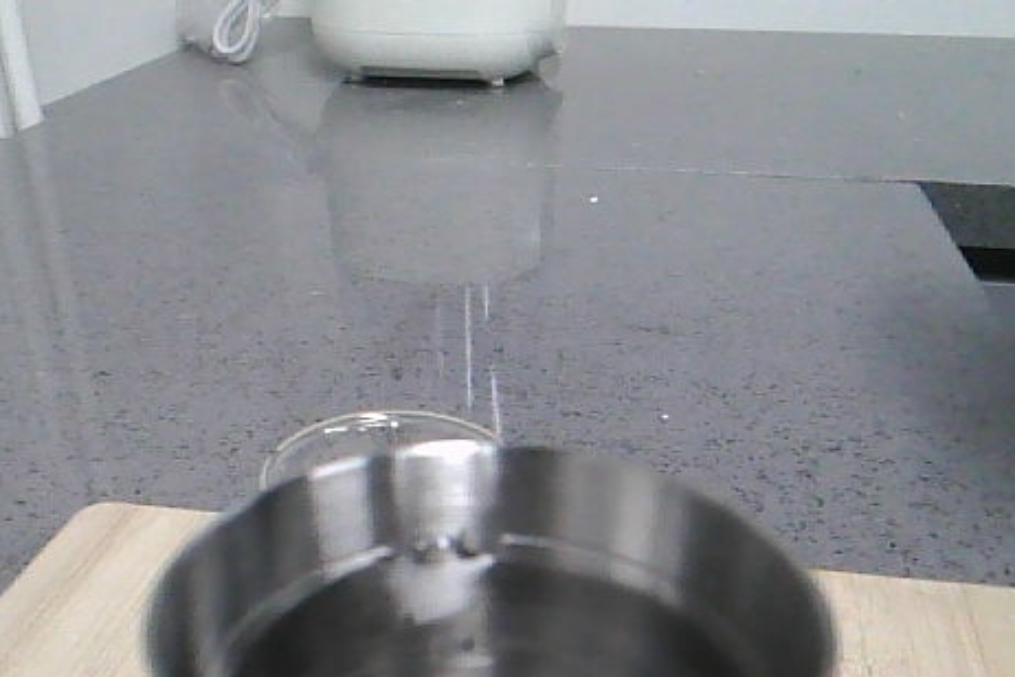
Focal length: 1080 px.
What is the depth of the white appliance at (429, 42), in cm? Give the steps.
True size ≈ 20.9 cm
Endpoints: (317, 42), (563, 42)
Size in pixels = 563 - 317 = 246 px
Distance from the camera = focal length · true size / size in pixels = 1080 · 20.9 / 246 = 91.8 cm
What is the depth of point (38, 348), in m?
0.450
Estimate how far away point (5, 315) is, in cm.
48.0
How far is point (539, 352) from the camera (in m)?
0.447
